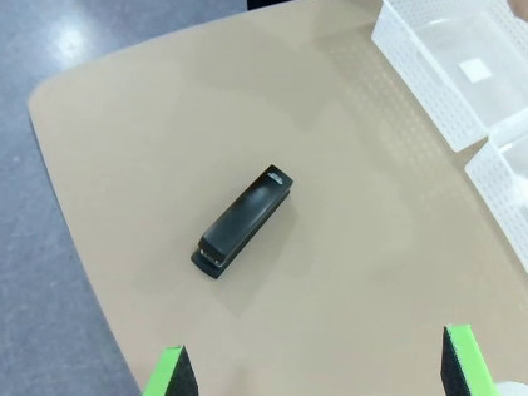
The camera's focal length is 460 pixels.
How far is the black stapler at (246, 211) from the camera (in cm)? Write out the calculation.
True span ≈ 11.9 cm
Edge pixels: (199, 268), (281, 172)
Span in pixels = √((281 − 199)² + (268 − 172)²) = 126 px
Distance = focal length × true span ÷ span in pixels = 460 × 11.9 ÷ 126 = 43.4 cm
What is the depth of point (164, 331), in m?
0.401
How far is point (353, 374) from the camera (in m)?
0.419
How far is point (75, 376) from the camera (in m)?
1.166
